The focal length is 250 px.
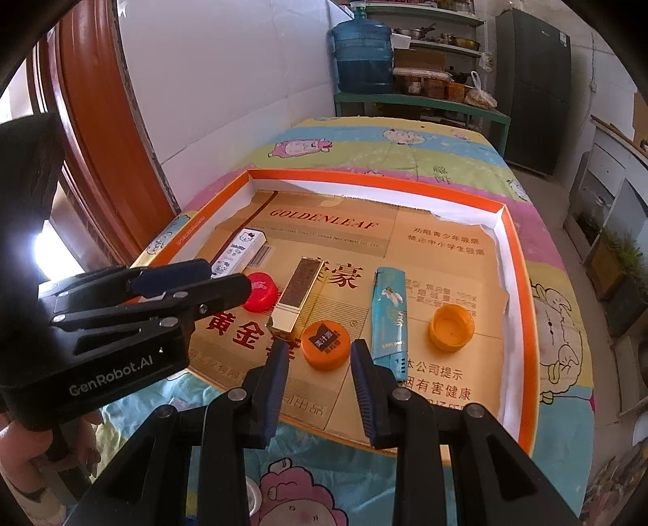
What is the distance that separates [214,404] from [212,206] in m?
0.229

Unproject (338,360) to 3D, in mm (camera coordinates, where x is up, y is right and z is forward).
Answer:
(-45, 10, 140)

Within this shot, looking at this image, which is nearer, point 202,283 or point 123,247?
point 202,283

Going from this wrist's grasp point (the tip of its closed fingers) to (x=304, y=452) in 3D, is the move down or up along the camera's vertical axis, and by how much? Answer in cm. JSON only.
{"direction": "down", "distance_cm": 5.7}

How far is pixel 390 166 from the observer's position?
12.52 inches

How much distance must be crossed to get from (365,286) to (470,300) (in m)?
0.081

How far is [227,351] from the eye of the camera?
0.159 m

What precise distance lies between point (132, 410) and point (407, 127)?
0.660 metres

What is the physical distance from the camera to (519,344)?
0.397 feet

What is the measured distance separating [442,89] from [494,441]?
1250 mm

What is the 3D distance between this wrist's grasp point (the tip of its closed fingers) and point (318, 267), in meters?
0.065

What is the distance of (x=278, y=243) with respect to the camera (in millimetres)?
222

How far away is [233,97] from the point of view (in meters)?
0.348

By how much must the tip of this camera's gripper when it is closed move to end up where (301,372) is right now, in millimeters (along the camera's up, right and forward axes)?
(-19, -13, 17)

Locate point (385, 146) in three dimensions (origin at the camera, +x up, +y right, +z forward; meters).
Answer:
(0.237, 0.111, 0.376)

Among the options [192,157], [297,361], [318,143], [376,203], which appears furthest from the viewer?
[318,143]

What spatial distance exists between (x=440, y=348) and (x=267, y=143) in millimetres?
497

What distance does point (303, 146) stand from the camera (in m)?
0.409

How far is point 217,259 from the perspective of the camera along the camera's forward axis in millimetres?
202

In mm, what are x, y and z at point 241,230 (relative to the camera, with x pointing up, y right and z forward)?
(54, -82, 242)

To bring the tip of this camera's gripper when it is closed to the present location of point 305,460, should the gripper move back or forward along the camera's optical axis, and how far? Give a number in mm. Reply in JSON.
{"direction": "back", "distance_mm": 18}

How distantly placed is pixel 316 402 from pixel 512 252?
0.622 ft

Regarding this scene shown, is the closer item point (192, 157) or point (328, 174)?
point (328, 174)

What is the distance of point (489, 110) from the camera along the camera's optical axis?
0.701 meters

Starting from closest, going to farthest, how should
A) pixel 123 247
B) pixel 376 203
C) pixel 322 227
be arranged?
pixel 322 227
pixel 376 203
pixel 123 247

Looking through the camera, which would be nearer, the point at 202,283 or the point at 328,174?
the point at 202,283

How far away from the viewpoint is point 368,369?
91mm
